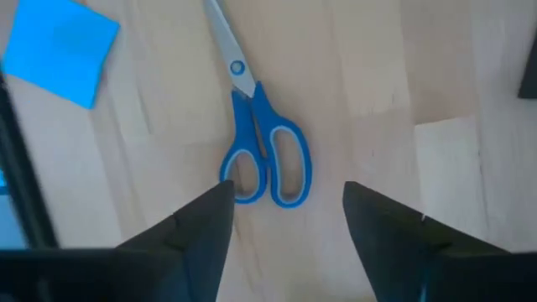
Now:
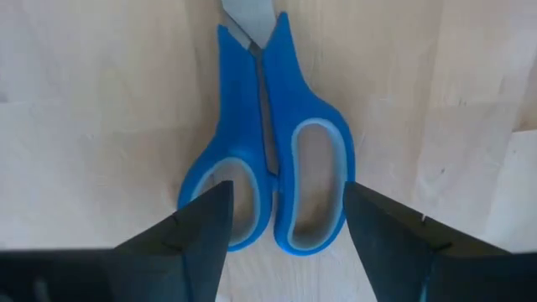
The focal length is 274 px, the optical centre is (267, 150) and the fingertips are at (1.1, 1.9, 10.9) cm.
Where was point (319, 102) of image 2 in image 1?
[281, 118]
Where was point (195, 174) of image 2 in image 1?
[226, 160]
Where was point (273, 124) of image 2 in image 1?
[259, 130]
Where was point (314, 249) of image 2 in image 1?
[295, 203]
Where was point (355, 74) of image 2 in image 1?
[302, 104]
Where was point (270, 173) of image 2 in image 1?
[263, 157]
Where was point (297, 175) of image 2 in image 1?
[277, 159]
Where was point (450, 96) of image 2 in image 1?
[361, 108]
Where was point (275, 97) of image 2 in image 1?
[259, 117]
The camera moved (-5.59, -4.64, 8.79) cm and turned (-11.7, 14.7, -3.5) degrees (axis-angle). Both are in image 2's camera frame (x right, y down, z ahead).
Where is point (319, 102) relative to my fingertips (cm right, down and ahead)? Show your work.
Same point in image 1: (281, 118)
Lens distortion: small
Corrected for the turn = (281, 118) rotated by (11.7, -14.7, 3.5) degrees = (213, 56)
Parallax in x = 213 − 319 = -106 px
Pixels from centre = 213 − 267 = -54 px
Depth = (focal length × move right − pixels from centre × move ahead) ÷ parallax = (274 × (-5.59) − (-54) × 8.79) ÷ (-106) = (-1531.66 − (-474.66)) ÷ (-106) = -1057 ÷ (-106) = 10.0 cm
Right of the camera = (x − centre x) × depth ÷ focal length = (319 − 267) × 10.0 ÷ 274 = 1.9 cm
Down from the camera = (y − centre y) × depth ÷ focal length = (102 − 150) × 10.0 ÷ 274 = -1.8 cm
Offset = (right, down, depth) − fingertips = (1.9, -1.8, 10.0) − (1.1, 1.9, 10.9) = (0.8, -3.7, -0.9) cm
If I closed now, would that point be between the fingertips? no
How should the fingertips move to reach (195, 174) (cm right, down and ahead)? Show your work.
Same point in image 1: (226, 160)
Lens distortion: small
Corrected for the turn = (226, 160) rotated by (11.7, -14.7, 3.5) degrees = (149, 97)
Parallax in y = 97 − 174 = -77 px
Pixels from centre = 97 − 150 = -53 px
Depth = (focal length × move down − pixels from centre × move ahead) ÷ parallax = (274 × (-4.64) − (-53) × 8.79) ÷ (-77) = (-1271.36 − (-465.87)) ÷ (-77) = -805.49 ÷ (-77) = 10.5 cm
Right of the camera = (x − centre x) × depth ÷ focal length = (195 − 267) × 10.5 ÷ 274 = -2.8 cm
Down from the camera = (y − centre y) × depth ÷ focal length = (174 − 150) × 10.5 ÷ 274 = 0.9 cm
Offset = (right, down, depth) − fingertips = (-2.8, 0.9, 10.5) − (1.1, 1.9, 10.9) = (-3.9, -1.0, -0.4) cm
If I closed now, would that point be between the fingertips? maybe
